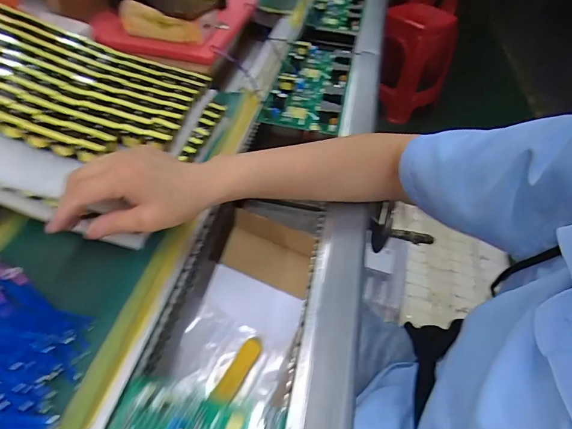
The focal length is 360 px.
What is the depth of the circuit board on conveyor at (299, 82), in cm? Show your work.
Endpoints: (311, 43), (294, 129)
Actual size ≈ 14.4 cm
Size in the image = √((311 - 294)² + (129 - 43)²) = 88 px
Distance = focal length · actual size / size in the image = 360 · 14.4 / 88 = 58.9 cm
